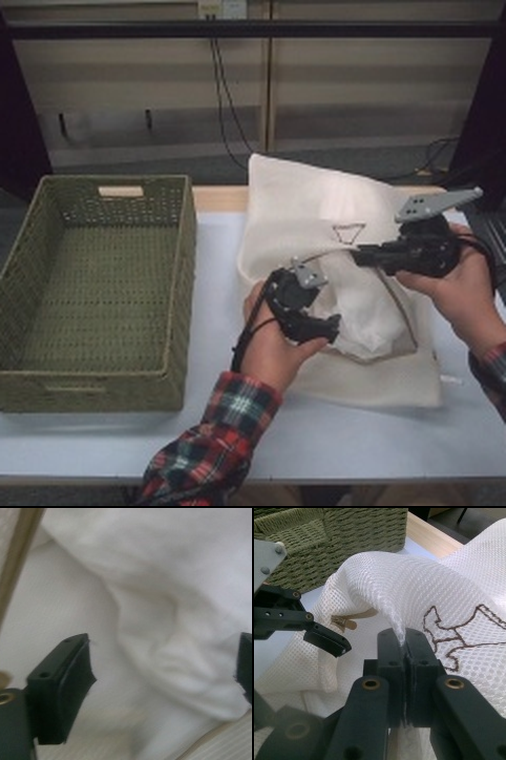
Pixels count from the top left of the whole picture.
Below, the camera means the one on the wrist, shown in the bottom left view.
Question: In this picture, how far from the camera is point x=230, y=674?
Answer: about 134 mm

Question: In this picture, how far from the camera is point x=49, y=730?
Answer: about 66 mm

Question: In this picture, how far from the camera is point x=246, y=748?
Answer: about 136 mm

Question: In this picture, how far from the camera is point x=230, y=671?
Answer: about 133 mm

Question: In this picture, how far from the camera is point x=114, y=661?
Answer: about 171 mm

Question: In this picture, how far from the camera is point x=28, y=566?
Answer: about 229 mm

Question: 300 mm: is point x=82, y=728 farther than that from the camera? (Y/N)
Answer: N

